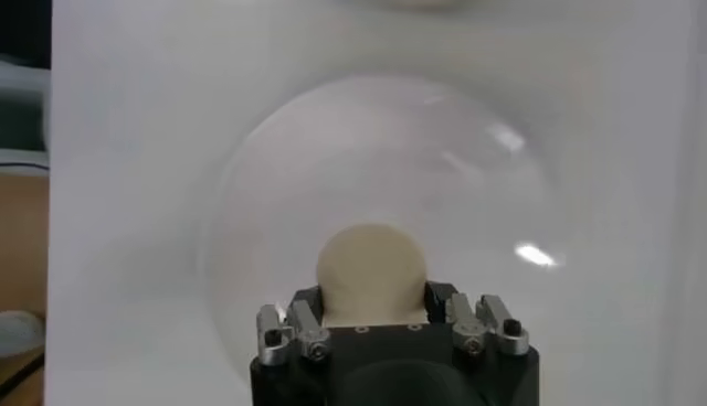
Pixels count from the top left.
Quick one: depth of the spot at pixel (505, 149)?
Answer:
About 33.6 cm.
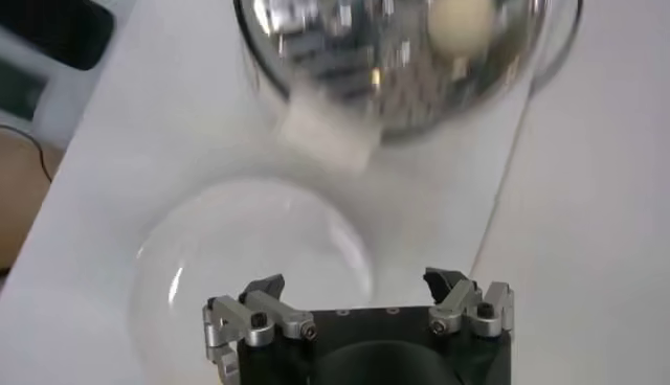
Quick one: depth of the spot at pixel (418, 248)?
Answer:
About 54.1 cm.
